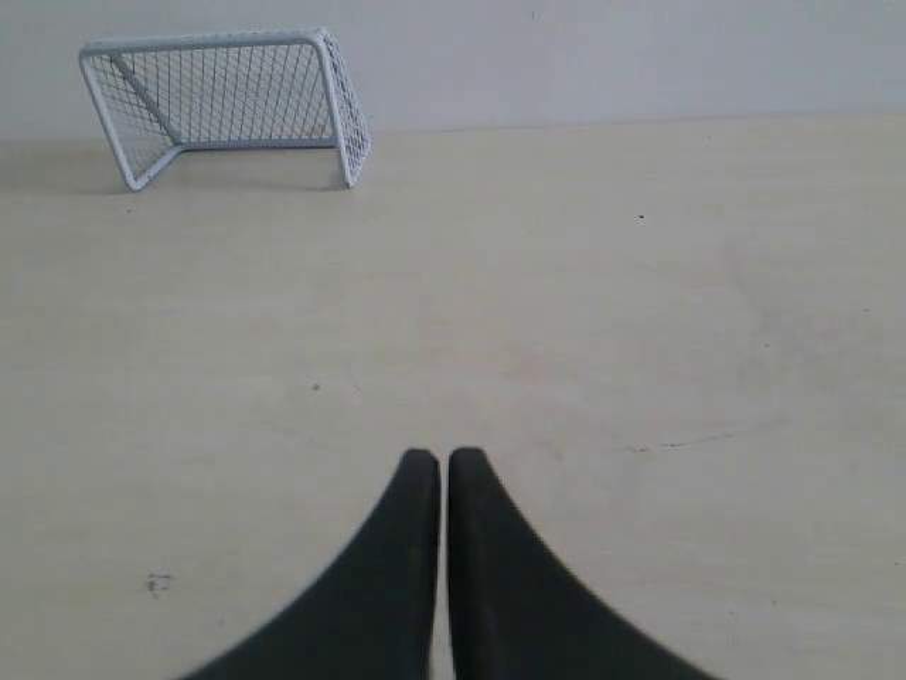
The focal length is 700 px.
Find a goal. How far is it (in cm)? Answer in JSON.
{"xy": [275, 88], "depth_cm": 64.9}
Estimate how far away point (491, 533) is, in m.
0.087
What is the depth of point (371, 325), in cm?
43.7
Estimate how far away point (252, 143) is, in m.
0.680
